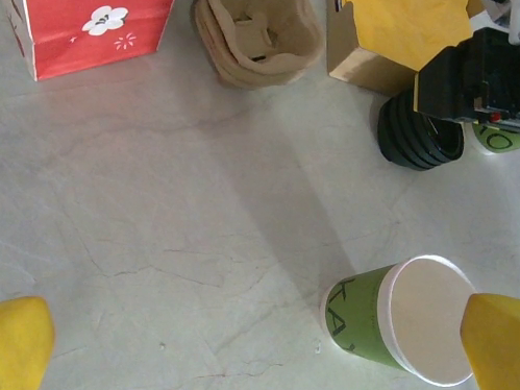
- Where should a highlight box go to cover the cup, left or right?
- right
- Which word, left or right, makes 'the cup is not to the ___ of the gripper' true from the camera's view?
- left
